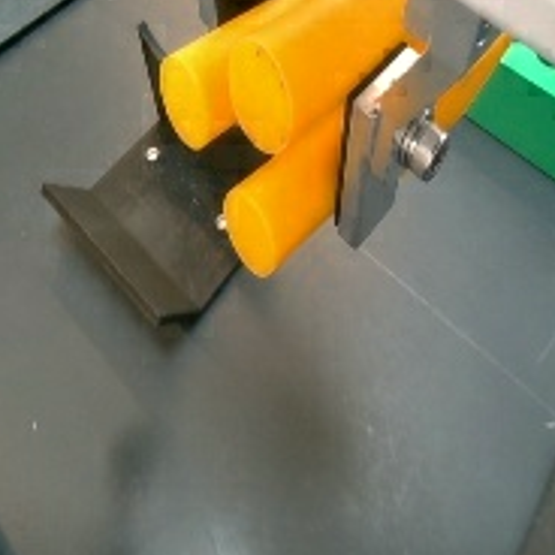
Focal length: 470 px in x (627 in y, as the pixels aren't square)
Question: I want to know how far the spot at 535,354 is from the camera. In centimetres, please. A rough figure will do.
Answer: 30 centimetres.

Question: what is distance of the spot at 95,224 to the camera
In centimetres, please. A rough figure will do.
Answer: 31 centimetres.

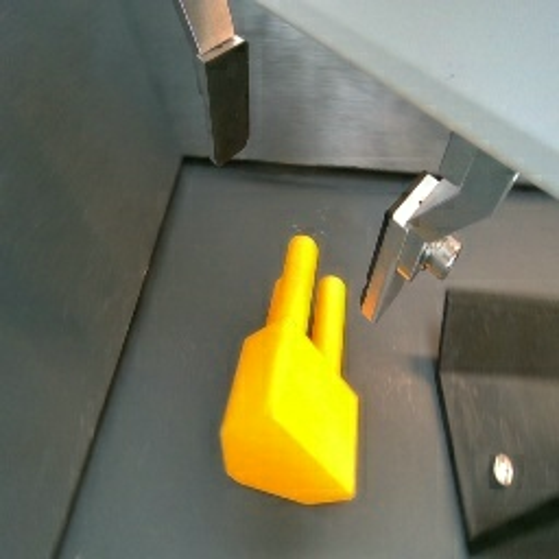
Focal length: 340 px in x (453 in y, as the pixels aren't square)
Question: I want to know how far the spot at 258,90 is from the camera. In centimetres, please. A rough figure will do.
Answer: 31 centimetres.

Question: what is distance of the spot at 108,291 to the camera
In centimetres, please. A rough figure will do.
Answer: 22 centimetres.

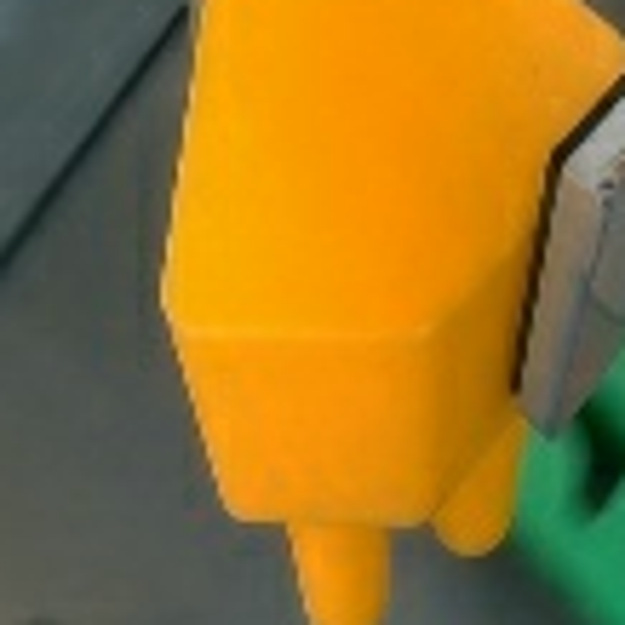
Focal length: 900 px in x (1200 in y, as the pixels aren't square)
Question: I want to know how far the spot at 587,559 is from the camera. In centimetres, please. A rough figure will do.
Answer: 36 centimetres.

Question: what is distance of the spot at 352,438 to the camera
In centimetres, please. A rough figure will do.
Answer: 12 centimetres.

